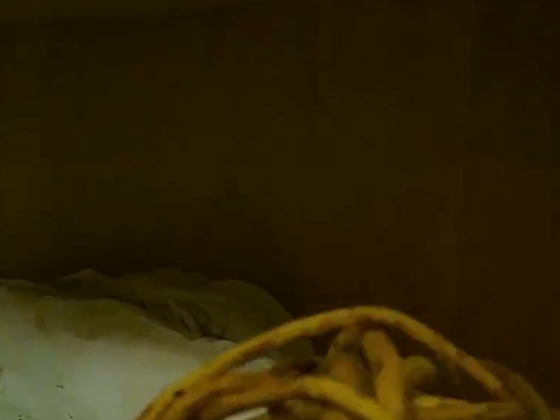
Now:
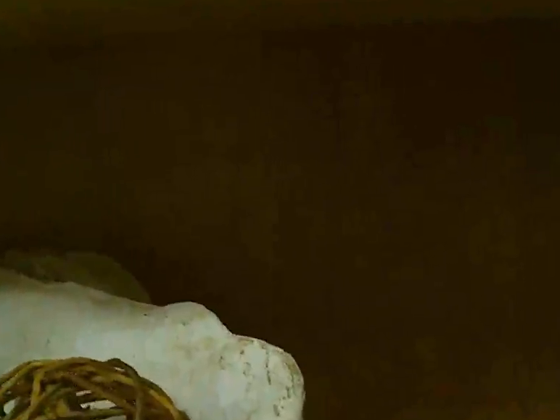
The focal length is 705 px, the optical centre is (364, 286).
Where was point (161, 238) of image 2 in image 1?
[318, 261]
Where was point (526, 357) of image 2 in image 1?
out of view
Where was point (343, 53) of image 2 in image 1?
out of view
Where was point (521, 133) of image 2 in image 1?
out of view
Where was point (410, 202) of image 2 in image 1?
out of view
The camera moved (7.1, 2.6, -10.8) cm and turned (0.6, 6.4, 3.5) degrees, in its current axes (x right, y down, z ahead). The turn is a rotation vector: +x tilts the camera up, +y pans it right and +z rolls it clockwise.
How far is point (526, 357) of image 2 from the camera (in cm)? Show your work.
In image 1: out of view, so can't triangulate
Depth ≈ 45.6 cm
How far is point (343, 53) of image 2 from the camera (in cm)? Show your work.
In image 1: out of view, so can't triangulate
Depth ≈ 42.6 cm
